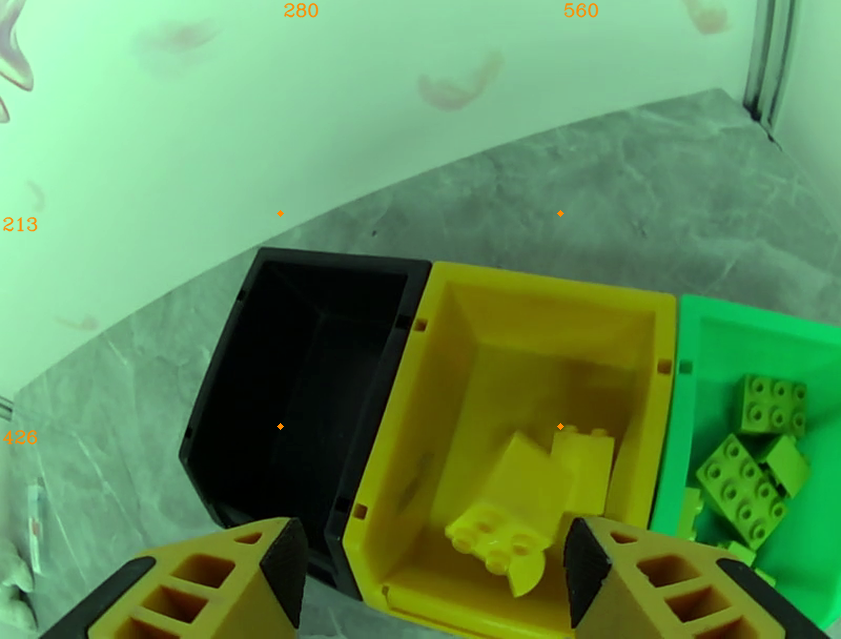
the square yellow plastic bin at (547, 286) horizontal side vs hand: Right
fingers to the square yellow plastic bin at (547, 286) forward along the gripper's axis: 126 millimetres
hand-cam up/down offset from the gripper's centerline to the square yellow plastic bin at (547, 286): 8 millimetres up
